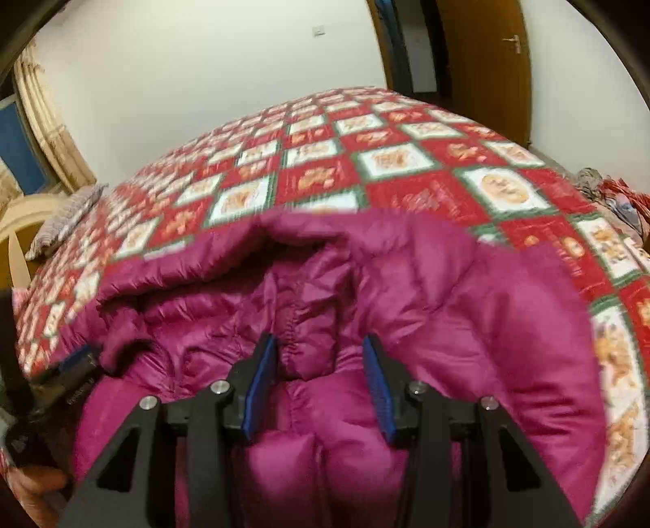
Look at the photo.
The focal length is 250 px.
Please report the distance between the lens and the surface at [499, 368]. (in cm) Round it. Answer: 8 cm
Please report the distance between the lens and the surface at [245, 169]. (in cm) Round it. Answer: 34 cm
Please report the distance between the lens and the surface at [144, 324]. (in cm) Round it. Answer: 16 cm
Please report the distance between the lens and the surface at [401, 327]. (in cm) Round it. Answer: 11 cm
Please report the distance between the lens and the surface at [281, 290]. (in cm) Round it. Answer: 14 cm
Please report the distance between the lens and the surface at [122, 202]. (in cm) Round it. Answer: 56 cm
